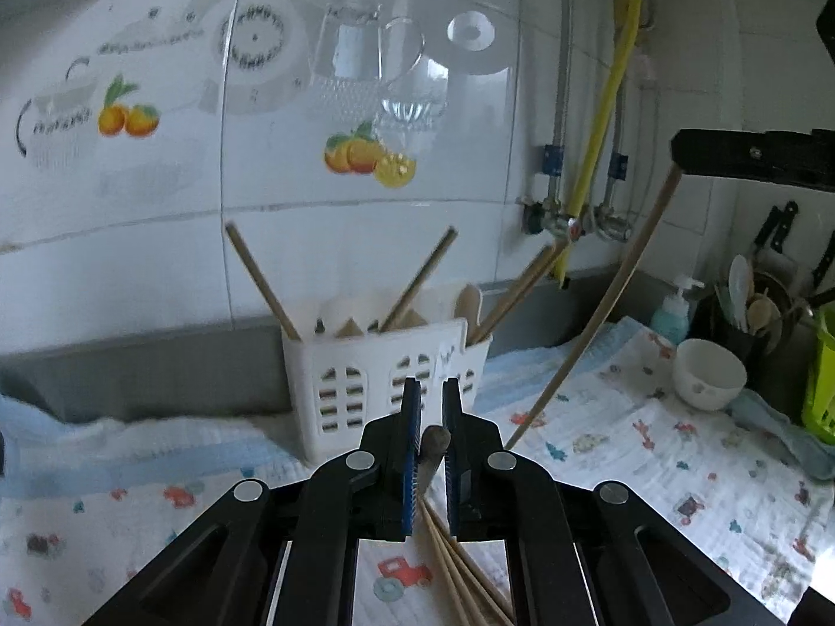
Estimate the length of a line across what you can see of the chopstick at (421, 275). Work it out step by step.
Real span ≈ 9.4 cm
Opposite edges: (383, 332), (454, 227)
Span in the image = √((454 − 383)² + (332 − 227)²) = 127 px
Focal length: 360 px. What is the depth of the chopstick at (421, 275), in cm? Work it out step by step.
Depth = focal length × real span / span in the image = 360 × 9.4 / 127 = 26.6 cm
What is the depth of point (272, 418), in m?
0.338
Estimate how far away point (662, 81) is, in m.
0.464
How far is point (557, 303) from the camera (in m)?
0.538
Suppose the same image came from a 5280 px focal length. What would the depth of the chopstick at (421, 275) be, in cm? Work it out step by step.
Depth = focal length × real span / span in the image = 5280 × 9.4 / 127 = 390.8 cm
